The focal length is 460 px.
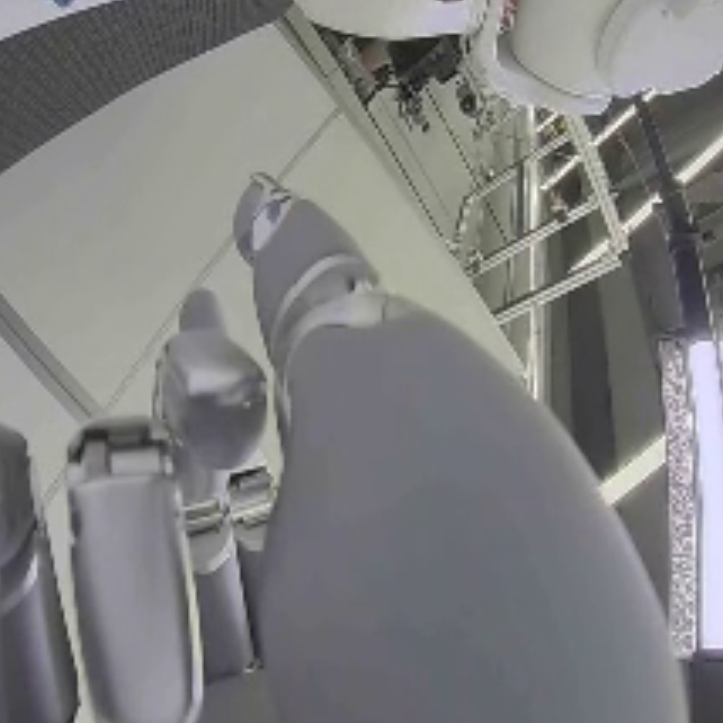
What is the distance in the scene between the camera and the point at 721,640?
0.44m

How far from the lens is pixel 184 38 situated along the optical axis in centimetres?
46.3

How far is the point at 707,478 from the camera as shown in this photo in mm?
532

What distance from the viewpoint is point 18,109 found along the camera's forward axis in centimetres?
27.2

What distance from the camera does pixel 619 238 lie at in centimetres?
138.3

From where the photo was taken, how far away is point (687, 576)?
1.648ft

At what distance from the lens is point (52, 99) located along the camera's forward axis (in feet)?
1.01

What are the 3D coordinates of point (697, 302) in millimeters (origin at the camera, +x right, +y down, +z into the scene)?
(525, -80, 606)

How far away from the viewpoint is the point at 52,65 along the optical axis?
27.4cm

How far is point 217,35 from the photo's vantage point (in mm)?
546
